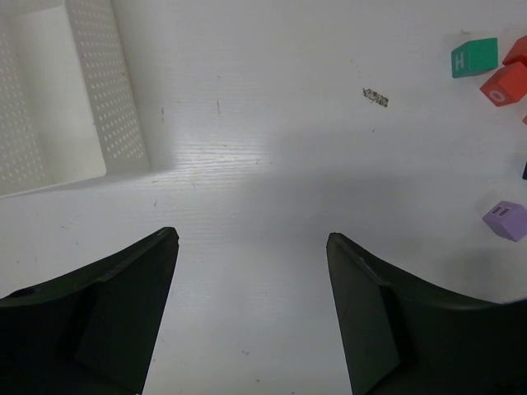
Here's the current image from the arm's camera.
To line the gripper up with the white perforated tray at 70,129, it needs to move 22 cm left.
The Euclidean distance from the gripper fingertips to the purple block at 506,218 is 32 cm.
The red-orange block at 506,88 lies ahead of the gripper tips, along the gripper axis, by 21 cm.
The sideways correction needed to align the end effector with the red-orange block at 506,88 is 25 cm right.
For the fingertips to be even with the white perforated tray at 70,129, the arm must advance 21 cm.
